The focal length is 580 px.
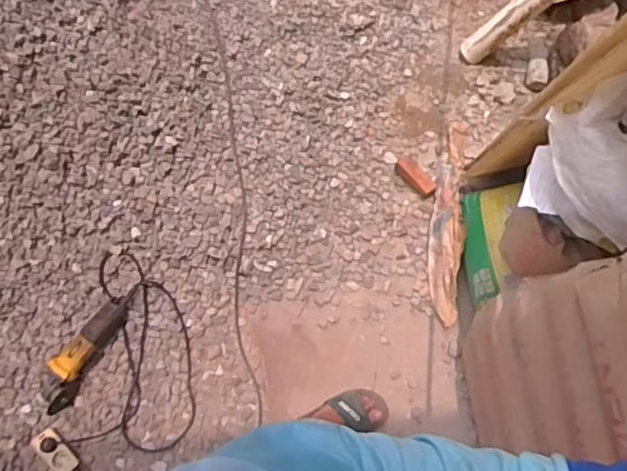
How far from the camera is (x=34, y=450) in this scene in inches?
52.29

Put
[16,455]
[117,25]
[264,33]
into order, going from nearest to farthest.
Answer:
[16,455], [117,25], [264,33]

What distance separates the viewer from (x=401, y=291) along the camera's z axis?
1.585m

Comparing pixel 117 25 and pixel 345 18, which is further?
pixel 345 18

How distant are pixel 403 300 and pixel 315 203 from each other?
0.365 meters

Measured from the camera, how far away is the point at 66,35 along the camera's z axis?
143.3 centimetres

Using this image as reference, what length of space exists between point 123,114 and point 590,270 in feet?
3.774

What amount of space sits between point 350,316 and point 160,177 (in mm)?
624

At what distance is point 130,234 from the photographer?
146.8 centimetres

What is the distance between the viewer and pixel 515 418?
113.8 centimetres

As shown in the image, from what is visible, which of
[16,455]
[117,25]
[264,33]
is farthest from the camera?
[264,33]

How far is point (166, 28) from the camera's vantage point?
1.541 m

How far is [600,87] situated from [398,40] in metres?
1.019

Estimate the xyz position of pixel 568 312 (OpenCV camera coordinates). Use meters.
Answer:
(0.395, 0.119, 0.897)

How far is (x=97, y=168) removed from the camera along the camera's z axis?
4.734ft

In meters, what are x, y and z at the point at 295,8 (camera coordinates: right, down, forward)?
(-0.052, -0.667, 1.705)

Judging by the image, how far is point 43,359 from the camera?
1.392 metres

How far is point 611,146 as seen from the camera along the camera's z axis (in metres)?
0.893

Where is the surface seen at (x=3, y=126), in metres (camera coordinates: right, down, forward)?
(-0.727, -0.256, 1.356)

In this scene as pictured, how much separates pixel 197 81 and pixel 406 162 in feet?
2.083

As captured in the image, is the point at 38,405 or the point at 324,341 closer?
the point at 38,405

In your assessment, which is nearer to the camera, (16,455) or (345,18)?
(16,455)

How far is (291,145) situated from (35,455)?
1.000 metres
